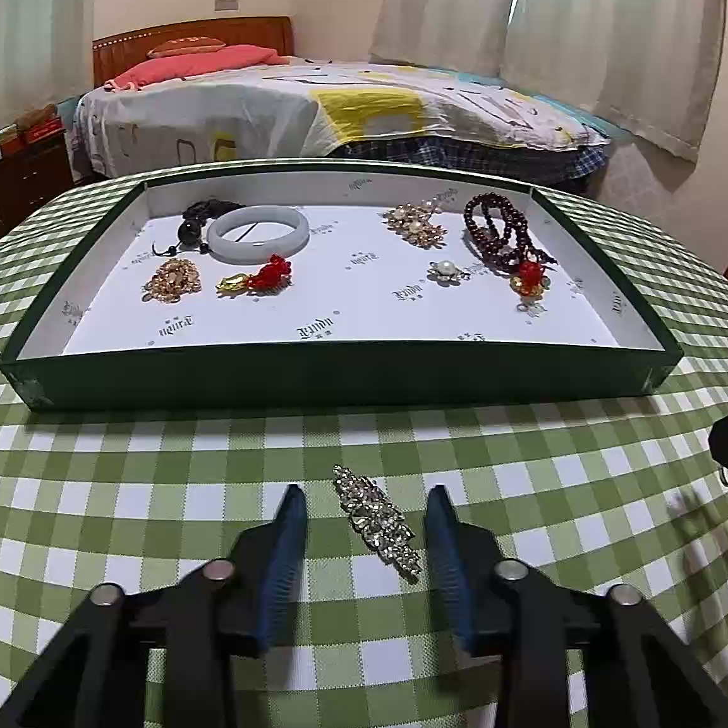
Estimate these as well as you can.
The jewelry tray appears at a camera distance of 140 mm.
The picture puts the green checked tablecloth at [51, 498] at a depth of 114 mm.
The camera depth at the rhinestone brooch is 125 mm.
The real-world width of the rhinestone brooch is close to 16 mm.
